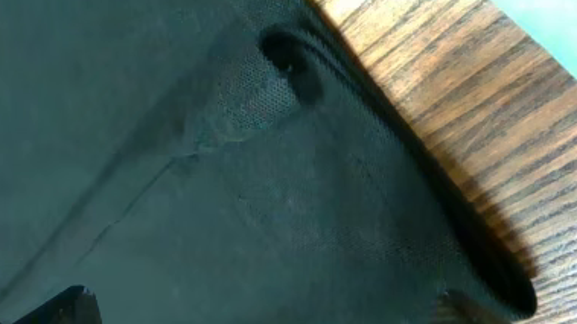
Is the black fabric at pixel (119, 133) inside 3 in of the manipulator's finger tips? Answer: Nope.
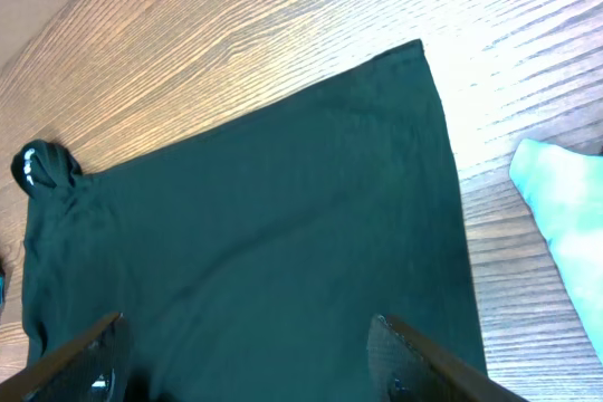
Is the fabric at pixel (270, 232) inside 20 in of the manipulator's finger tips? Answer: Yep.
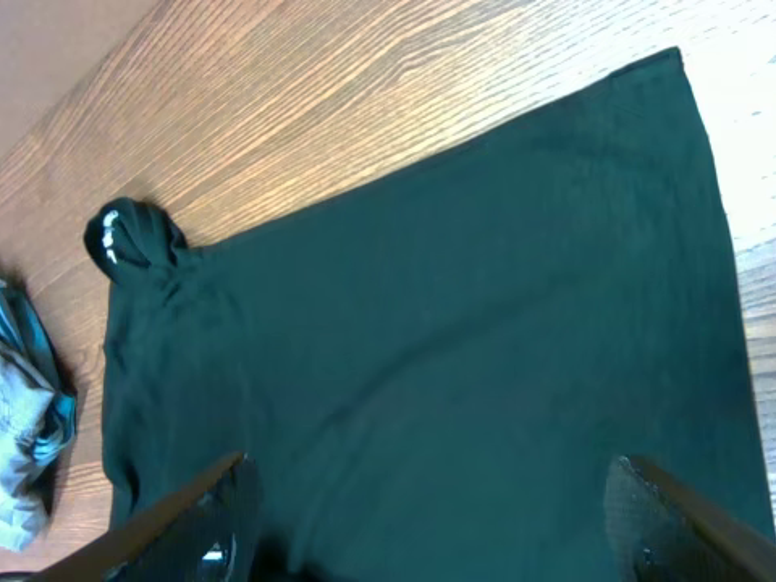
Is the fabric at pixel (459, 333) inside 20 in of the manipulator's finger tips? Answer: Yep.
